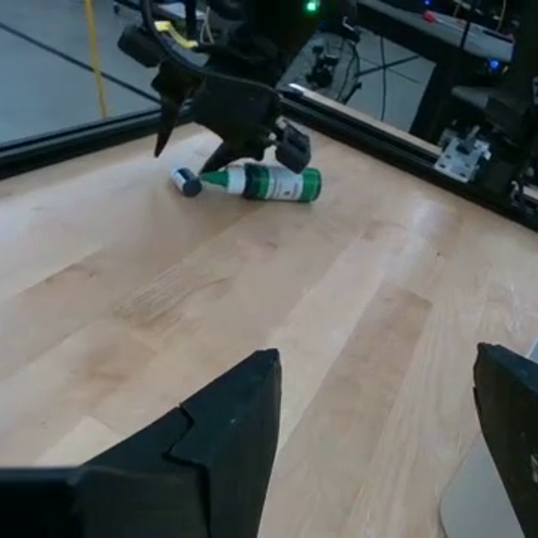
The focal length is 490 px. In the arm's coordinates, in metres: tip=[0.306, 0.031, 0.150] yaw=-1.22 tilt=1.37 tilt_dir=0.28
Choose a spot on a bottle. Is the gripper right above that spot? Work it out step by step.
Bottle: pixel (260, 181)
Spot straight below the gripper: below the picture
Gap right in the picture ≈ -0.041 m
Gap up in the picture ≈ 0.358 m
Picture right, in the arm's axes = (cos(yaw), sin(yaw)) = (cos(-1.22), sin(-1.22)) = (0.344, -0.939)
Picture up, in the arm's axes = (-sin(yaw), cos(yaw)) = (0.939, 0.344)
Move = gap right · picture right + gap up · picture up = -0.041 · (0.344, -0.939) + 0.358 · (0.939, 0.344) = (0.322, 0.162) m
Goal = tip + move = (0.306, 0.031) + (0.322, 0.162) = (0.628, 0.193) m
Length of the move = √(0.322² + 0.162²) = 0.360 m
Lined up (within 0.02 m)? 0.360 ≥ 0.02, so no
